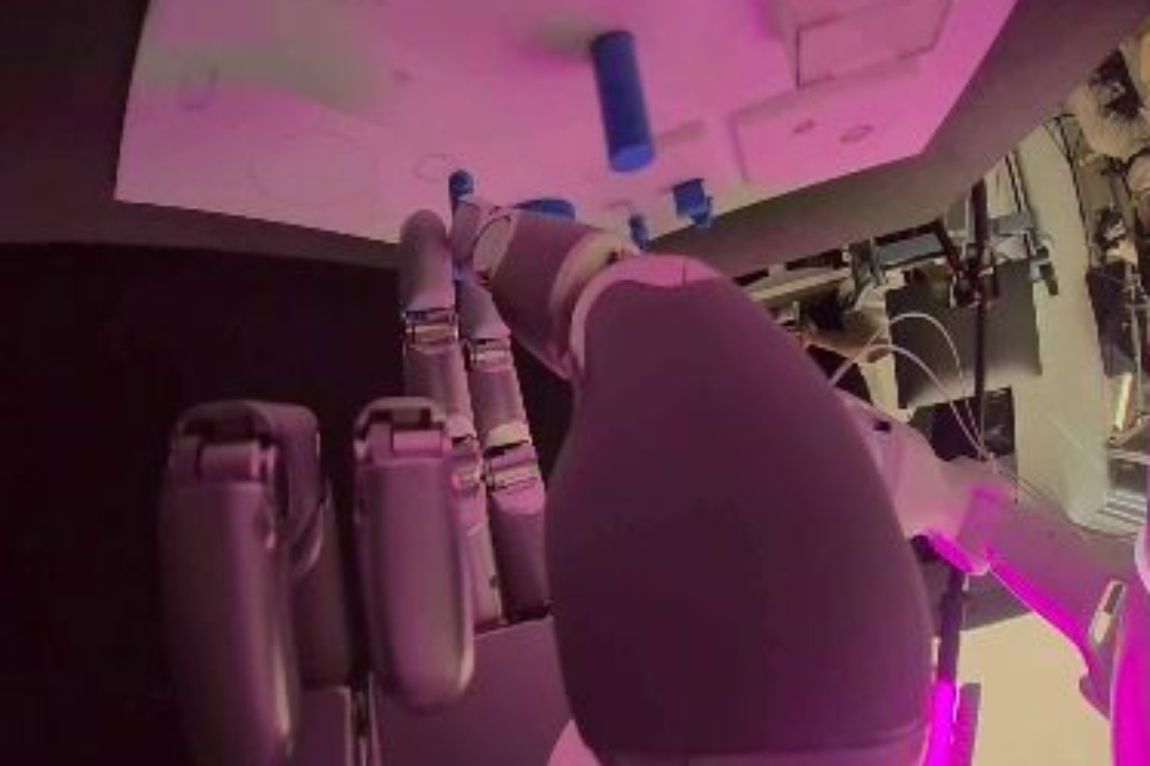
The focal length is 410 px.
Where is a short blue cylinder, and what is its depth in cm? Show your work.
Location: (613, 53)
Edges: (608, 35), (635, 171)
Size in the image = √((635 - 608)² + (171 - 35)²) = 139 px
True size ≈ 4.2 cm
Distance from the camera = focal length · true size / size in the image = 410 · 4.2 / 139 = 12.4 cm
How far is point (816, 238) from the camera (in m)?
0.526
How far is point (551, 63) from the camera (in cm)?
14.7
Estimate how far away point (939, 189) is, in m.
0.387
